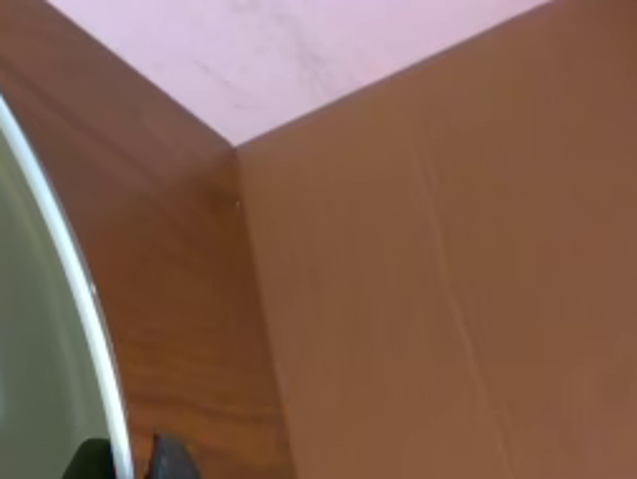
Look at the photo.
Input: Give me the depth of the surface at (x=633, y=361). Tell me briefly.
Output: That's 65.8 cm.
Input: What's the camera depth reading for the surface at (x=222, y=429)? Tell me briefly.
Output: It's 63.2 cm away.
Input: So which is further, the surface at (x=114, y=447) or the surface at (x=592, y=296)? Tell me briefly.
Output: It's the surface at (x=592, y=296).
Input: depth of the surface at (x=628, y=190)
Tell me briefly.
Output: 69.2 cm.
Input: distance from camera to the surface at (x=625, y=71)? Tell me briefly.
Output: About 71.7 cm from the camera.
Input: For this image, determine the depth of the surface at (x=351, y=3). Tell me briefly.
Output: Around 68.5 cm.
Input: How far off is the surface at (x=114, y=447) from the surface at (x=592, y=296)? Tell me briefly.
Output: 63.4 cm or so.
